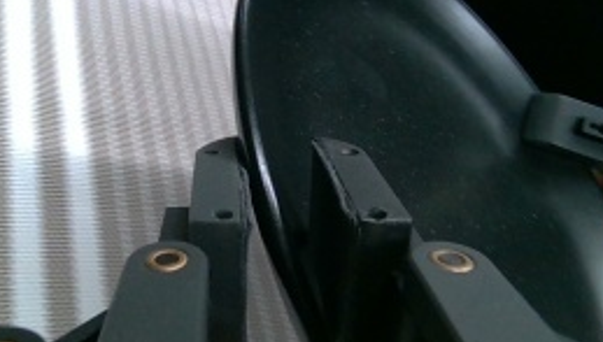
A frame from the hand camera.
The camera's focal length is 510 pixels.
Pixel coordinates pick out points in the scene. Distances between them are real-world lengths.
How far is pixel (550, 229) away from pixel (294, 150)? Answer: Roughly 0.135 m
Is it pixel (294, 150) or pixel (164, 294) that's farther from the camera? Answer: Pixel (294, 150)
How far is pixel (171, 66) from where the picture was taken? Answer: Roughly 0.275 m
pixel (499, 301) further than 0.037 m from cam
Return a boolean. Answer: True
